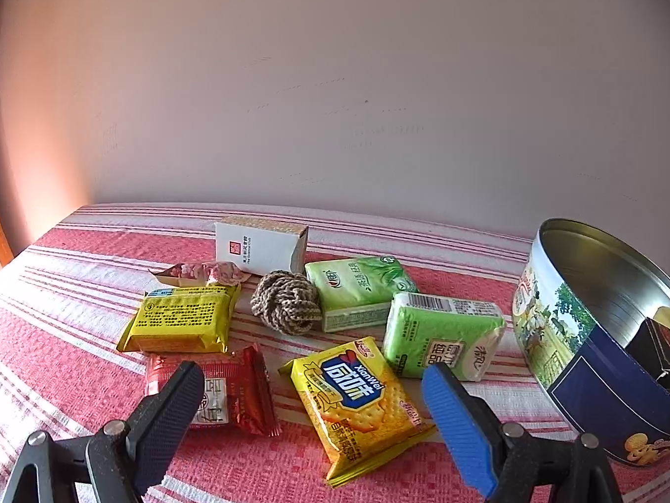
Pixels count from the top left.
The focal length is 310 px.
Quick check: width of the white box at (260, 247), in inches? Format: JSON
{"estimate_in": 1.8}

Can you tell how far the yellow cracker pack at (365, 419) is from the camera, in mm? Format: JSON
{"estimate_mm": 131}

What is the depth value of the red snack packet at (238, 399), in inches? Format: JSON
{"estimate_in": 5.5}

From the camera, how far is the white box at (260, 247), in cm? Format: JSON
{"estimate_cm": 24.4}

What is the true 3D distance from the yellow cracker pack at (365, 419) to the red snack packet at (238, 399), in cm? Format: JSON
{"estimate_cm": 6.2}

